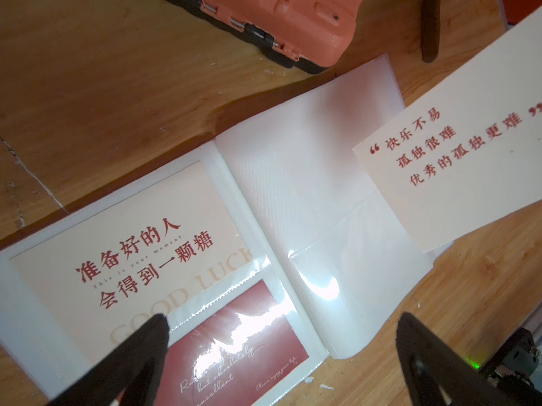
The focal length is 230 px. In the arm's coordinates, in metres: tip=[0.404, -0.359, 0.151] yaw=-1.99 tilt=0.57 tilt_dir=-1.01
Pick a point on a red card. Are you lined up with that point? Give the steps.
Red card: at (241, 351)
Spot straight below the gripper: (239, 256)
Gap right in the picture ≈ 0.002 m
Gap up in the picture ≈ -0.083 m
Picture right, in the arm's axes = (cos(yaw), sin(yaw)) = (cos(-1.99), sin(-1.99)) = (-0.407, -0.913)
Picture up, in the arm's axes = (-sin(yaw), cos(yaw)) = (0.913, -0.407)
Move = gap right × picture right + gap up × picture up = 0.002 × (-0.407, -0.913) + (-0.083) × (0.913, -0.407) = (-0.077, 0.032) m
Goal = tip + move = (0.404, -0.359) + (-0.077, 0.032) = (0.327, -0.327) m
Distance to move = √((-0.077)² + 0.032²) = 0.083 m
Lined up (within 0.02 m)? 0.083 ≥ 0.02, so no
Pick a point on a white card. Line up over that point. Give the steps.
White card: at (455, 171)
Spot straight below the gripper: (239, 256)
Gap right in the picture ≈ 0.135 m
Gap up in the picture ≈ 0.066 m
Picture right, in the arm's axes = (cos(yaw), sin(yaw)) = (cos(-1.99), sin(-1.99)) = (-0.407, -0.913)
Picture up, in the arm's axes = (-sin(yaw), cos(yaw)) = (0.913, -0.407)
Move = gap right × picture right + gap up × picture up = 0.135 × (-0.407, -0.913) + 0.066 × (0.913, -0.407) = (0.005, -0.150) m
Goal = tip + move = (0.404, -0.359) + (0.005, -0.150) = (0.409, -0.509) m
Distance to move = √(0.005² + (-0.150)²) = 0.150 m
Lined up already (within 0.02 m)? 0.150 ≥ 0.02, so no
